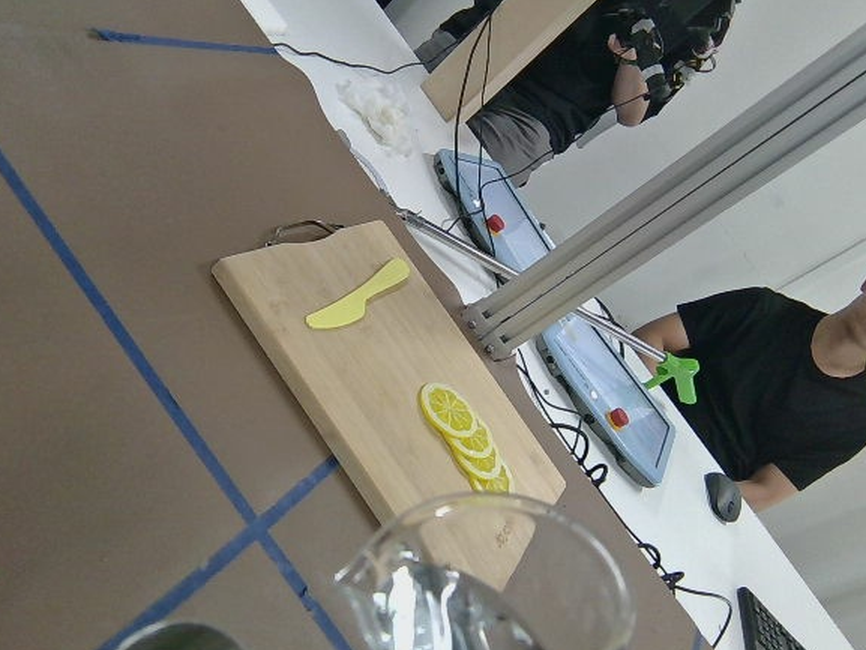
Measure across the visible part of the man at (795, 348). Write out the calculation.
True size ≈ 42.2 cm
Edge pixels: (763, 289), (854, 454)
Apparent size = √((854 - 763)² + (454 - 289)²) = 188 px
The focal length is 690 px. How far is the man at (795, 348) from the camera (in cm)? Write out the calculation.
Depth = focal length × true size / apparent size = 690 × 42.2 / 188 = 154.9 cm
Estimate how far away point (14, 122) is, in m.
0.469
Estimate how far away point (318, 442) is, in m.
0.508
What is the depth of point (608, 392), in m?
1.125
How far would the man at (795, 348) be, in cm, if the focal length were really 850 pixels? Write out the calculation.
Depth = focal length × true size / apparent size = 850 × 42.2 / 188 = 190.8 cm
